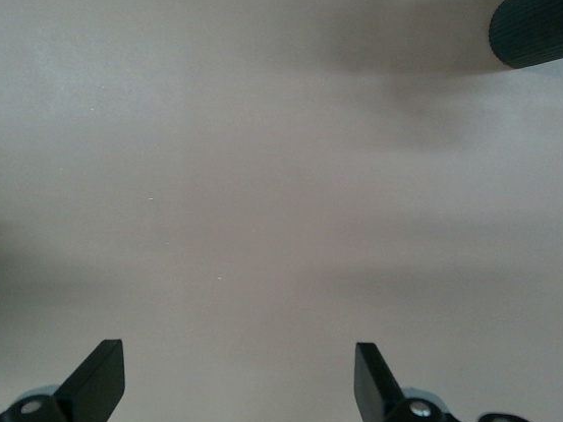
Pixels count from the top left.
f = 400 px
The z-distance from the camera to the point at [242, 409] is 0.63 meters.
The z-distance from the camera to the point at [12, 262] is 0.57 meters.
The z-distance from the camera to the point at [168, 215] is 0.56 meters.
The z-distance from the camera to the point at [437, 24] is 0.51 meters.
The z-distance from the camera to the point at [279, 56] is 0.52 meters.
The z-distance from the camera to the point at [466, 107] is 0.54 meters.
